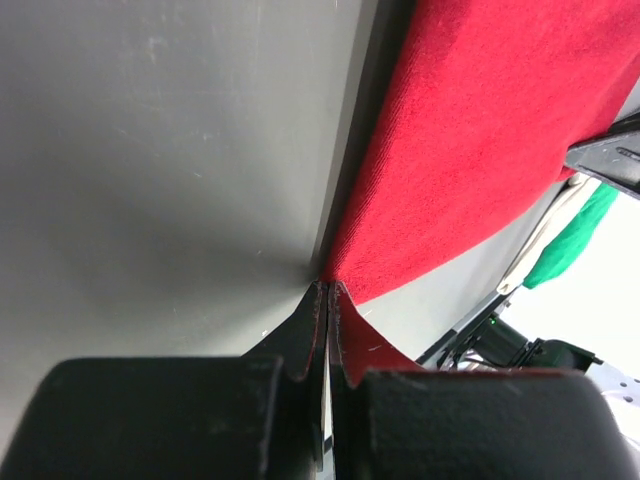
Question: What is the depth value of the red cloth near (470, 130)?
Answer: 155 mm

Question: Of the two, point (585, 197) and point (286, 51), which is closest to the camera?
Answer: point (286, 51)

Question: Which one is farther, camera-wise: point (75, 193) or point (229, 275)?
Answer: point (229, 275)

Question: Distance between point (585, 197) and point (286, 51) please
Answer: 440 mm

